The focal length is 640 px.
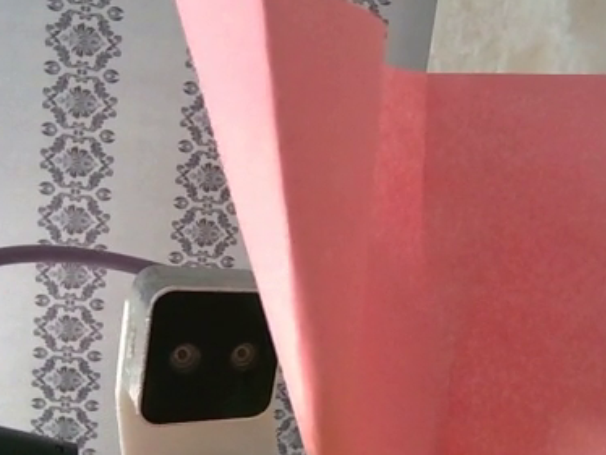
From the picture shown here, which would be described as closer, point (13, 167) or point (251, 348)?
point (251, 348)

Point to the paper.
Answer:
(600, 334)

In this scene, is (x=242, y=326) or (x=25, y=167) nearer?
(x=242, y=326)

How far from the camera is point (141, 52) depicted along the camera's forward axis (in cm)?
65.8

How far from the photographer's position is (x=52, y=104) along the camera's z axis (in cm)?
65.2

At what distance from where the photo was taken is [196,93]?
2.200ft

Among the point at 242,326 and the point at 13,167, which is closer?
the point at 242,326

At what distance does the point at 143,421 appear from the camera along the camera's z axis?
0.187 m

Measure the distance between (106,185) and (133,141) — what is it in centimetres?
5.3

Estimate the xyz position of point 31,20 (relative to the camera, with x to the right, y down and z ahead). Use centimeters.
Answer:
(-25.9, -19.8, 63.9)

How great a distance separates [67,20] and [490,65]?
0.408m

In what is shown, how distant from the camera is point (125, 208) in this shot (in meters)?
0.675

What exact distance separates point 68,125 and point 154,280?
52.4cm

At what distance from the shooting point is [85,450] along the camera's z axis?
2.271ft

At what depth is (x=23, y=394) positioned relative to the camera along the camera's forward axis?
0.674 m

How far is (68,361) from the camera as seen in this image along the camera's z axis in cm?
67.7

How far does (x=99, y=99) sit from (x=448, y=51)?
34.4 cm

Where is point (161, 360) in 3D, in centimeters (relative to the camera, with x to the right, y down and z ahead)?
(-4.0, 3.8, 18.2)
